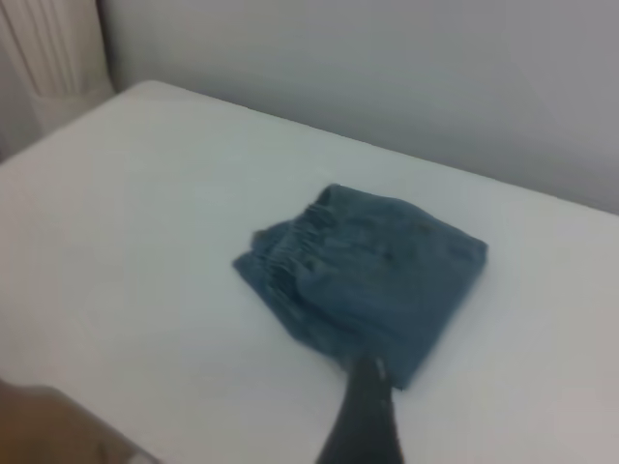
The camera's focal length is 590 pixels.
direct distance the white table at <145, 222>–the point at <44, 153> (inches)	11
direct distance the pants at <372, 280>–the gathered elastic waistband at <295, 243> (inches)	4
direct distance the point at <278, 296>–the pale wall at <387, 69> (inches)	19
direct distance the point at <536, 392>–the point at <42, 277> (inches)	23
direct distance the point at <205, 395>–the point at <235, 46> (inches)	27
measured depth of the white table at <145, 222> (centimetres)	81
